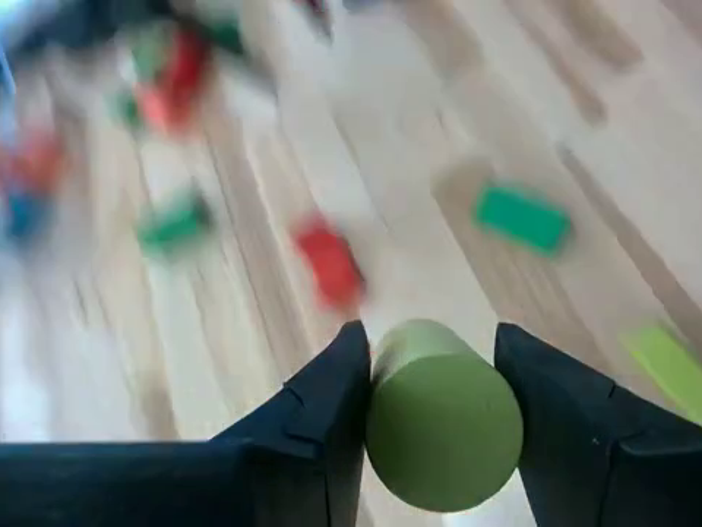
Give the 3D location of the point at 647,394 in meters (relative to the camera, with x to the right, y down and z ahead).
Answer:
(0.169, 0.075, 0.256)

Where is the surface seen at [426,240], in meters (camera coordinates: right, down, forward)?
(0.055, -0.016, 0.342)

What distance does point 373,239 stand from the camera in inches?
14.19

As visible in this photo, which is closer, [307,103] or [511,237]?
[511,237]

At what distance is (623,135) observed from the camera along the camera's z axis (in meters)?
0.30

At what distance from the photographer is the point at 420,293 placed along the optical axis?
1.089 feet

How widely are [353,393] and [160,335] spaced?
1.243 ft

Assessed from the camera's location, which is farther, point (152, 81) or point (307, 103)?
point (152, 81)

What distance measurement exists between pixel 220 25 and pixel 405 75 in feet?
0.75

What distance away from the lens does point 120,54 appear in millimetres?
569

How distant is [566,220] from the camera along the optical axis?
29.1 centimetres

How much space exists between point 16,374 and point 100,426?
130mm

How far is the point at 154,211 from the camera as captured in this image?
467 mm

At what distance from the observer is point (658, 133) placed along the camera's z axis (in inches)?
11.65

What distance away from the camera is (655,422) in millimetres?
60

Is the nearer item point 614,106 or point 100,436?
point 614,106

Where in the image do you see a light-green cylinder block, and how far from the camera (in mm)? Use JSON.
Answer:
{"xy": [443, 417], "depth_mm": 80}

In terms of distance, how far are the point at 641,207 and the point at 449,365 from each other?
27.2 centimetres
